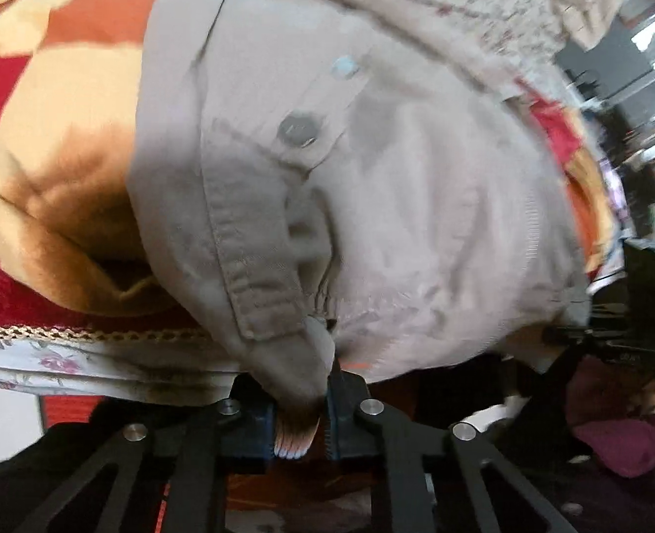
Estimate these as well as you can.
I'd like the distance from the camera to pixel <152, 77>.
10cm.
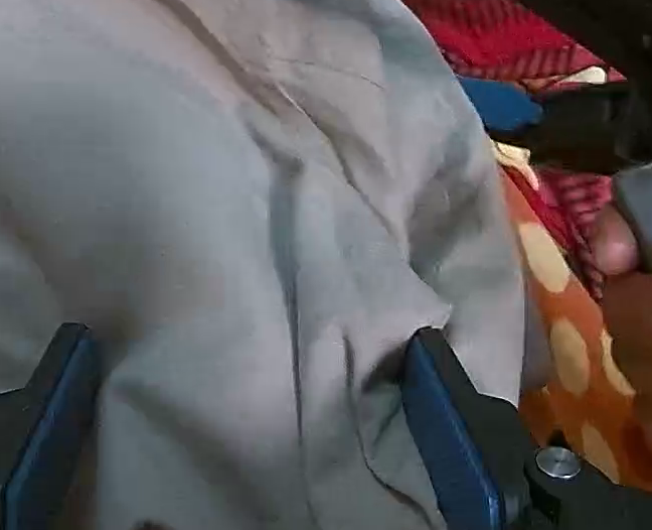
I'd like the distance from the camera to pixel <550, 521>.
8cm.
